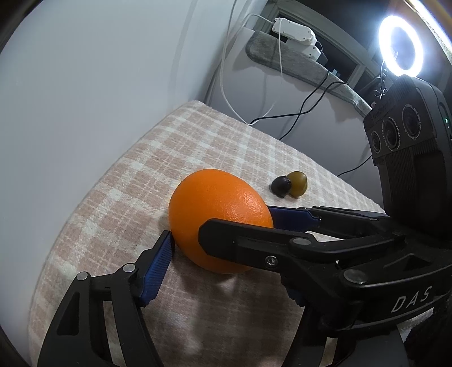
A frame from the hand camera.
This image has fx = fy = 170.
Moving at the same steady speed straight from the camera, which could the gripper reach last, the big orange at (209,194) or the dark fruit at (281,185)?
the dark fruit
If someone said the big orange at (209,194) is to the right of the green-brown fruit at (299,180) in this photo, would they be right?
no
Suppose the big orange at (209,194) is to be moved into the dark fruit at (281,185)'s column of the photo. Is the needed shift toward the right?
yes
